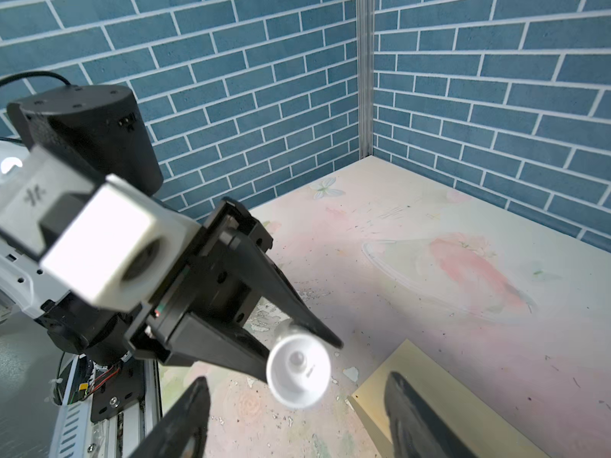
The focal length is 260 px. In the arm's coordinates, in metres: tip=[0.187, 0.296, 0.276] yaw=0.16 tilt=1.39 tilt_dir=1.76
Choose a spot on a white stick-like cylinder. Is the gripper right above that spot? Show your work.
White stick-like cylinder: at (299, 361)
Spot straight below the gripper: (298, 411)
Error right in the image ≈ 0.002 m
Error up in the image ≈ 0.018 m
Image right, in the arm's axes = (cos(yaw), sin(yaw)) = (cos(0.16), sin(0.16)) = (0.987, 0.159)
Image up, in the arm's axes = (-sin(yaw), cos(yaw)) = (-0.159, 0.987)
Move = error right × image right + error up × image up = 0.002 × (0.987, 0.159) + 0.018 × (-0.159, 0.987) = (-0.001, 0.018) m
Goal = tip + move = (0.187, 0.296) + (-0.001, 0.018) = (0.186, 0.314) m
Length of the move = √((-0.001)² + 0.018²) = 0.018 m
Lined up (within 0.02 m)? 0.018 < 0.02, so yes
